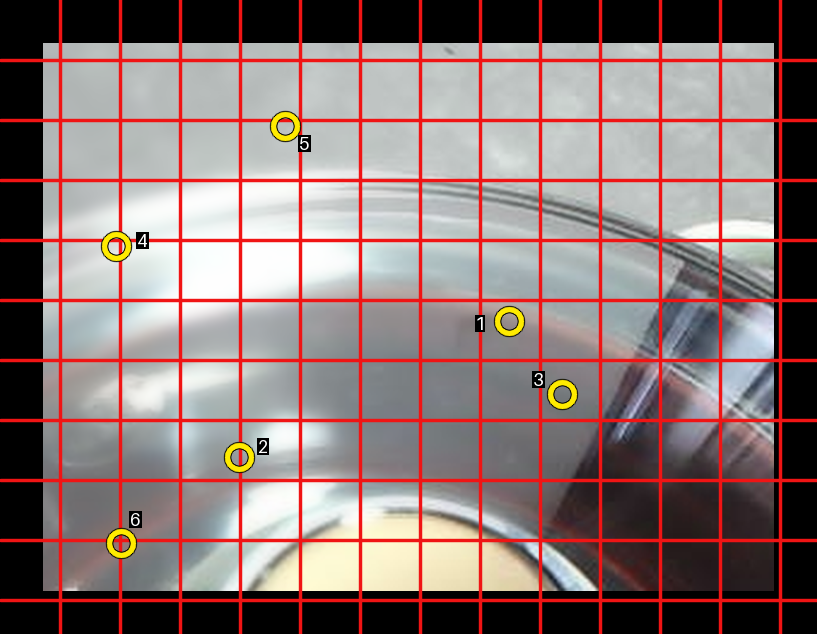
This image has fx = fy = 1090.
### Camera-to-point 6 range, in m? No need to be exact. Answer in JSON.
{"value_m": 0.20}

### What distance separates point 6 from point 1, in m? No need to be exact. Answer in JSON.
{"value_m": 0.08}

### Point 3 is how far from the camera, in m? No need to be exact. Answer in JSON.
{"value_m": 0.20}

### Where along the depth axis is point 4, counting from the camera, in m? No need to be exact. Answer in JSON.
{"value_m": 0.20}

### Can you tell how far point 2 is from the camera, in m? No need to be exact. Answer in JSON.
{"value_m": 0.21}

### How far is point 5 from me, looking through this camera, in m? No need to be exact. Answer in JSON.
{"value_m": 0.43}

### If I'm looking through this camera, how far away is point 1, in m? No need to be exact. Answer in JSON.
{"value_m": 0.20}

